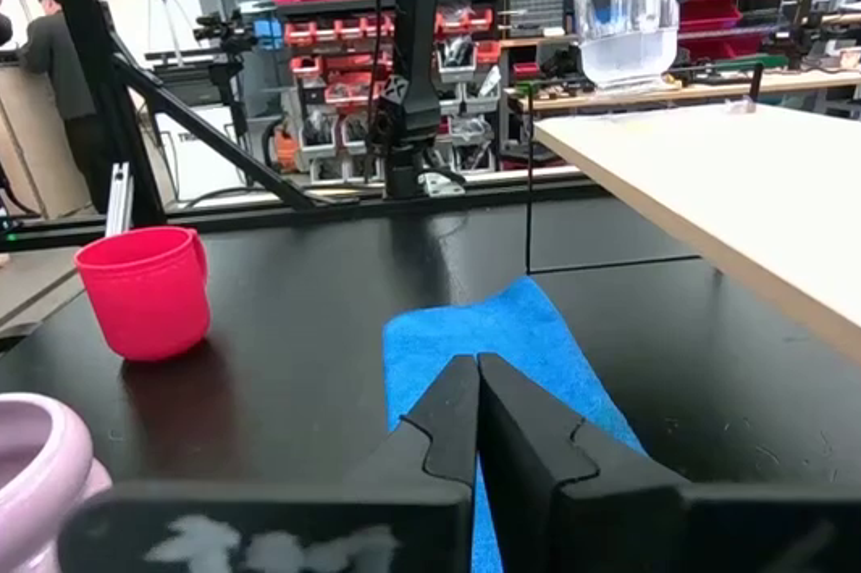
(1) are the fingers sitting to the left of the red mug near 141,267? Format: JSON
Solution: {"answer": false}
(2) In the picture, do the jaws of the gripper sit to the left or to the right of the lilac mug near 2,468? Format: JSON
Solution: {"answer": "right"}
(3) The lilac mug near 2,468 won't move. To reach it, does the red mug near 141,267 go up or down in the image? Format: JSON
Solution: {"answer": "down"}
